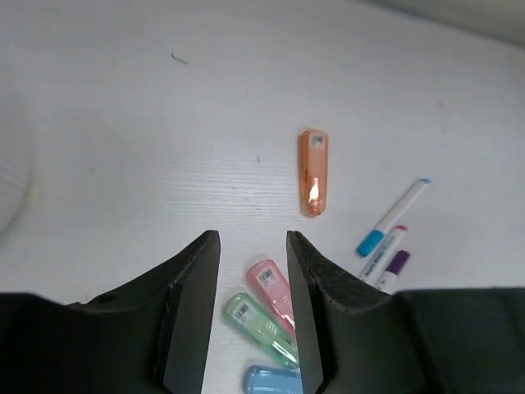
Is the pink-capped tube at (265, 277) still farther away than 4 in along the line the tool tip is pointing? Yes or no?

no

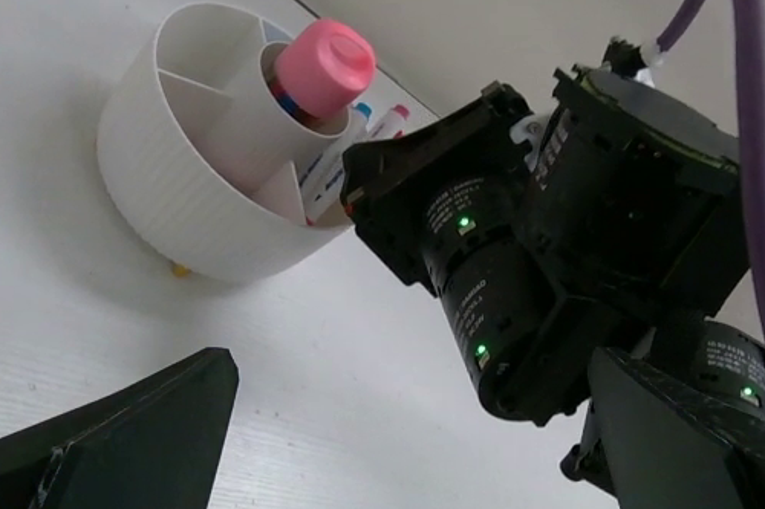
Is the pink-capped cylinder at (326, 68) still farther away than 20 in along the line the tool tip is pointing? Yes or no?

no

